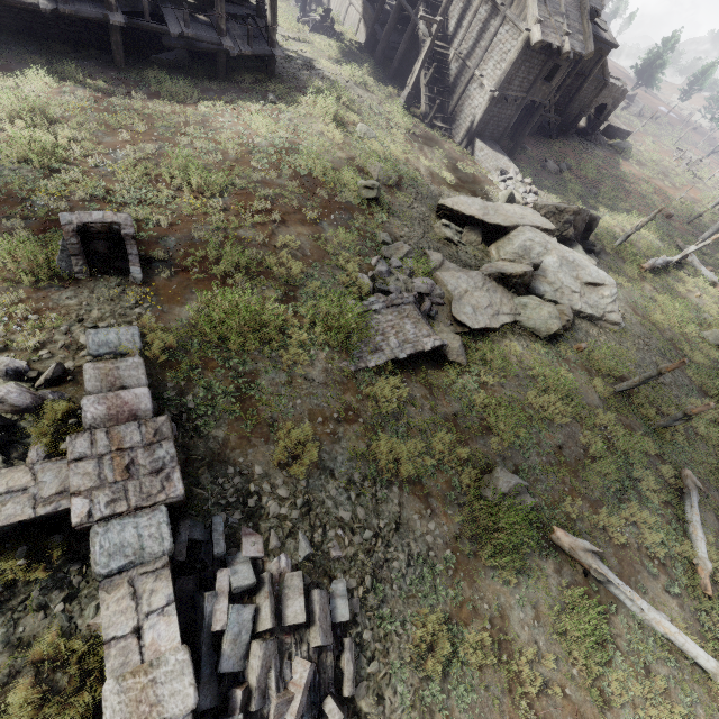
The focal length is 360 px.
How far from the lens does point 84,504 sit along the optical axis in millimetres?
4711

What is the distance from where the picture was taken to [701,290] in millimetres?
23828

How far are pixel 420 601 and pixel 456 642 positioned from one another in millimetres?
931

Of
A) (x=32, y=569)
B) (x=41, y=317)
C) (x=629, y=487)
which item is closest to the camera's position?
(x=32, y=569)

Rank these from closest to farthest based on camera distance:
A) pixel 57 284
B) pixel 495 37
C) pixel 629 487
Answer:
pixel 57 284, pixel 629 487, pixel 495 37

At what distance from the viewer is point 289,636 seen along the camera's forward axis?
5320mm

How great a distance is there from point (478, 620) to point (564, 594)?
87.9 inches

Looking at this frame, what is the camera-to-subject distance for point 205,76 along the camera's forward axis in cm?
1669

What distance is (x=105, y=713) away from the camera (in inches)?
153

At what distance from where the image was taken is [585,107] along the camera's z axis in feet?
114

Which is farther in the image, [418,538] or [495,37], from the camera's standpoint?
[495,37]

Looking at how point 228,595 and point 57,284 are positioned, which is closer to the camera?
point 228,595

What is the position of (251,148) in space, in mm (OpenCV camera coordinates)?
(-4083, -7933, 13539)

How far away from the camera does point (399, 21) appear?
27.6 metres

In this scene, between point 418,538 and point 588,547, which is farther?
point 588,547

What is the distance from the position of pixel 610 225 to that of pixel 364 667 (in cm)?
2974

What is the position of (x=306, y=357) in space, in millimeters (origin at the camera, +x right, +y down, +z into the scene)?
(-1271, -40, 8562)

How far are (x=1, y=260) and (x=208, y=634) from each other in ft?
27.2

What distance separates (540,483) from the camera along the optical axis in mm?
9461

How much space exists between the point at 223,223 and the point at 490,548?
35.6ft

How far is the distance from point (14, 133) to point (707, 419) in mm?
25866

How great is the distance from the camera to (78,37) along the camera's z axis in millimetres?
15719

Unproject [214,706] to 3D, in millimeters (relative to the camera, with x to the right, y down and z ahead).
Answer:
(-1834, 4368, 4531)
